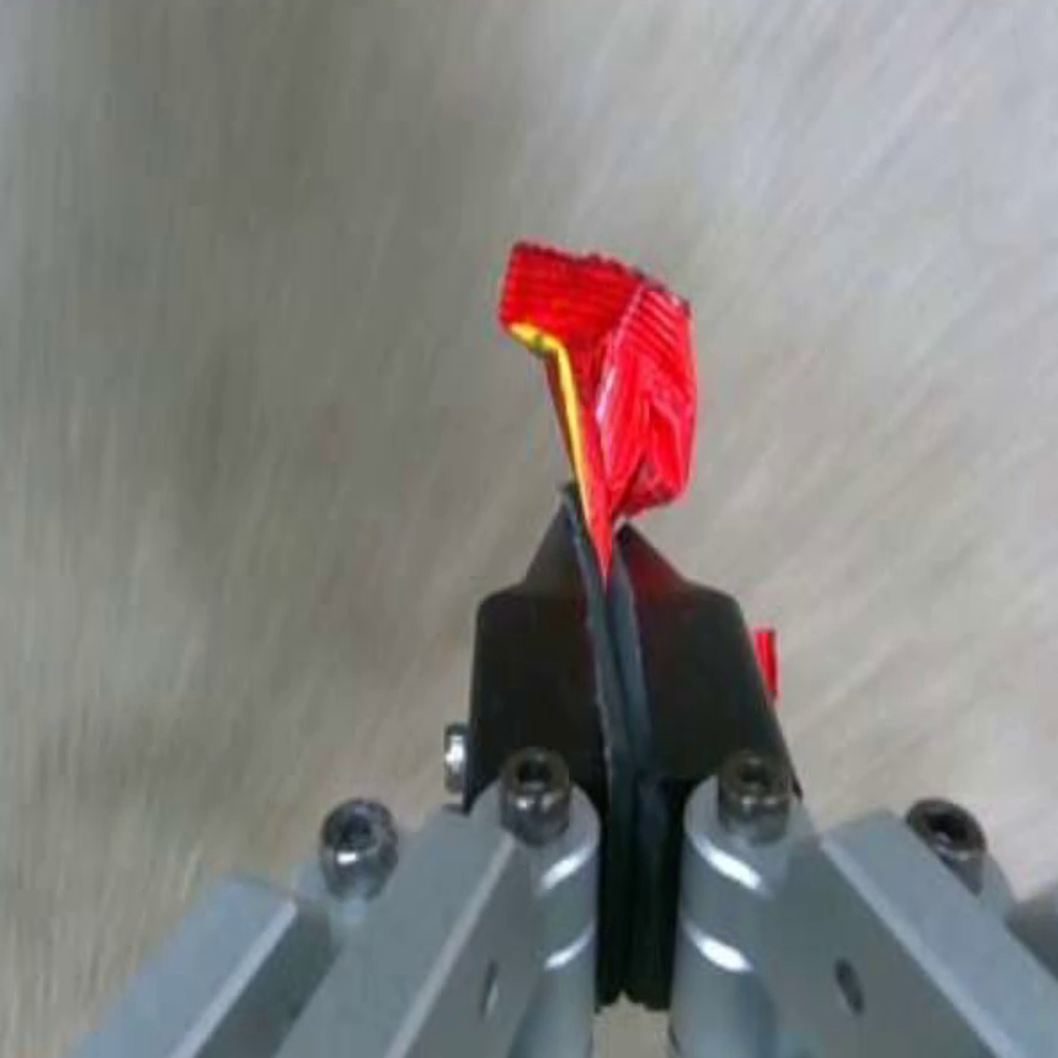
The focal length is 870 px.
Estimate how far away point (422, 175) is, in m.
0.258
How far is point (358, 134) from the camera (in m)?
0.260
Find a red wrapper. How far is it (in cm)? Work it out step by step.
Location: (610, 393)
Opposite edges: (558, 405), (694, 348)
Span in pixels = √((694 - 558)² + (405 - 348)²) = 147 px
True span ≈ 2.1 cm
Depth = focal length · true span / span in pixels = 870 · 2.1 / 147 = 12.4 cm
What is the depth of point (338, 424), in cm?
24.1
